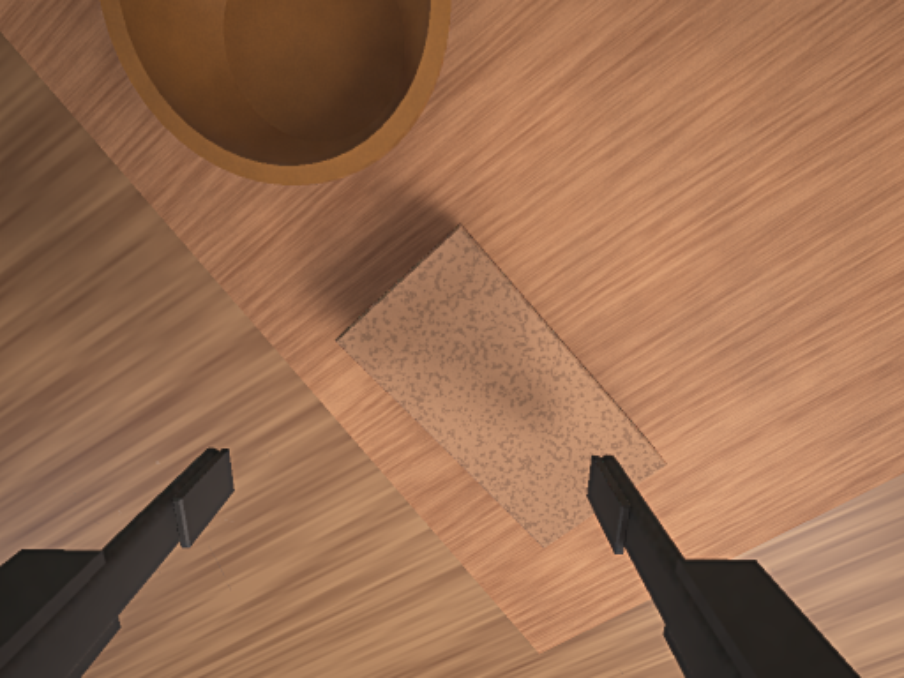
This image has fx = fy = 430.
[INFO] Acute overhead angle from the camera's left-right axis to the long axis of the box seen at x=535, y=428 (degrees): 48
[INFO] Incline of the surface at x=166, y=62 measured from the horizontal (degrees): 77
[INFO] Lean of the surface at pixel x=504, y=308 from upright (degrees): 90
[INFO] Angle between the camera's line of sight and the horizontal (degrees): 74
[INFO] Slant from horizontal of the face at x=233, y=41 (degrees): 1
